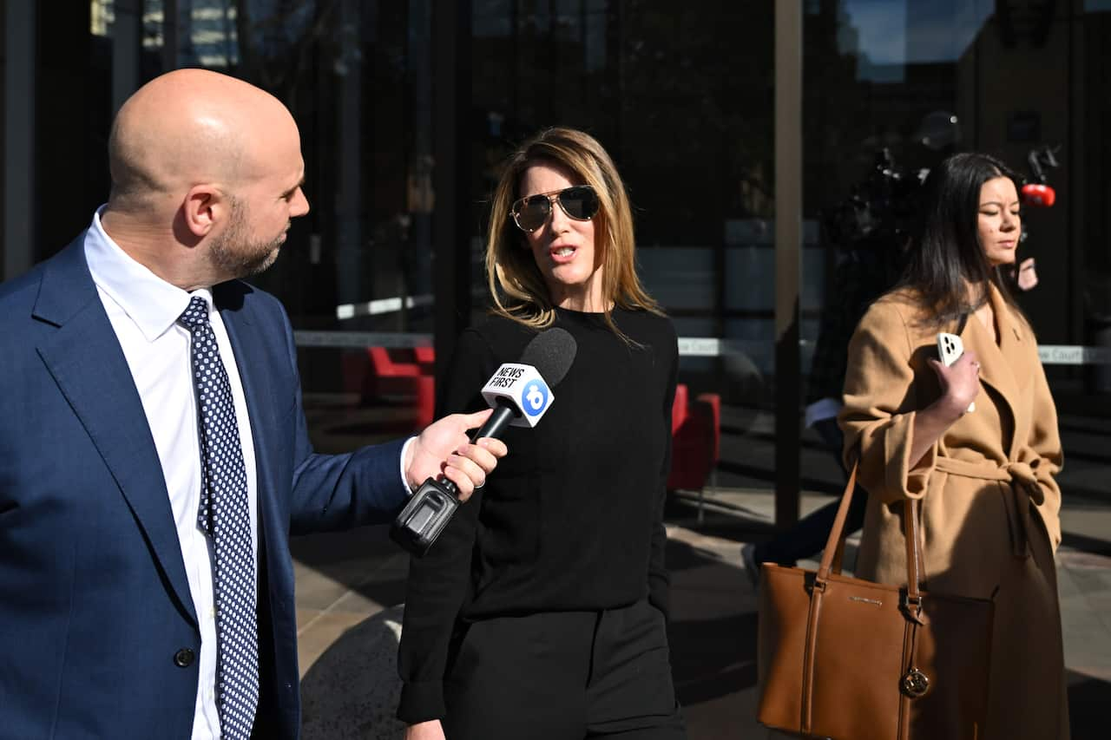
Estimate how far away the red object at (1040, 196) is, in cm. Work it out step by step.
Endpoints: (1021, 195), (1055, 195)
Actual span ~ 15.9 cm
Apparent span = 1055 - 1021 = 34 px
Focal length ~ 1320 px
Distance from the camera = focal length * actual span / apparent span = 1320 * 15.9 / 34 = 617.3 cm
